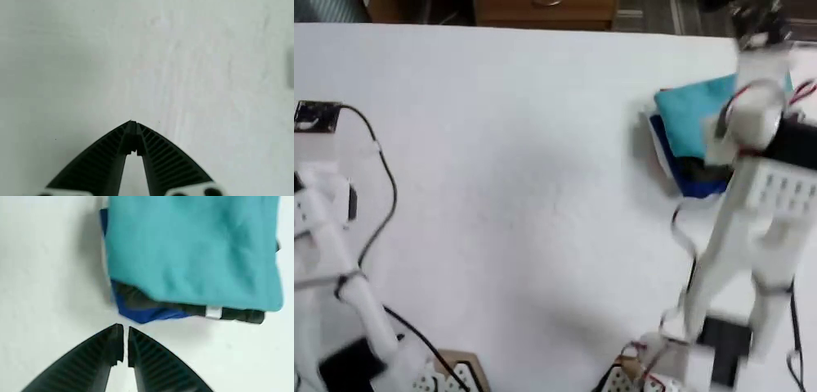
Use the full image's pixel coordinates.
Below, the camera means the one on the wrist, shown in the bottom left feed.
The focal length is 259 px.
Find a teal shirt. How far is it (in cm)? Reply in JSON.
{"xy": [195, 238], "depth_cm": 26.5}
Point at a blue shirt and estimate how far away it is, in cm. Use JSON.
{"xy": [141, 312], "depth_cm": 26.0}
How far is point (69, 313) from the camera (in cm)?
30.6
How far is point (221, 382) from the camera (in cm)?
33.4
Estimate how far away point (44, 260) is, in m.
0.306
